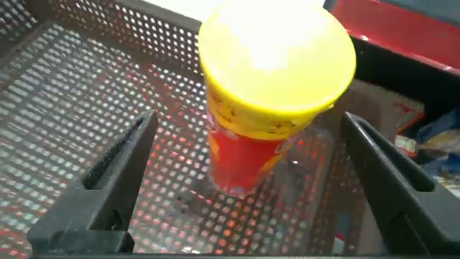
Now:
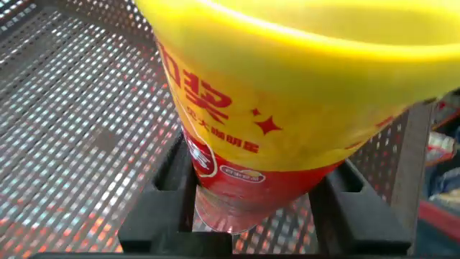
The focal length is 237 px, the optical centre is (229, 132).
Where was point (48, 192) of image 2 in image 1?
hidden
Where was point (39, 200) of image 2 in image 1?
hidden
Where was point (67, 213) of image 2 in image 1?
hidden
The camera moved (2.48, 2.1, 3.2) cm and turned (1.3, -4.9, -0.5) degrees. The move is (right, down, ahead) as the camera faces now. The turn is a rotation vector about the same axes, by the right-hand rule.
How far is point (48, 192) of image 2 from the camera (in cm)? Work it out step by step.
In image 1: hidden, so can't triangulate
Estimated depth ≈ 23.0 cm
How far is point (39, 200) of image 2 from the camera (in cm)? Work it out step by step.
In image 1: hidden, so can't triangulate
Estimated depth ≈ 22.7 cm
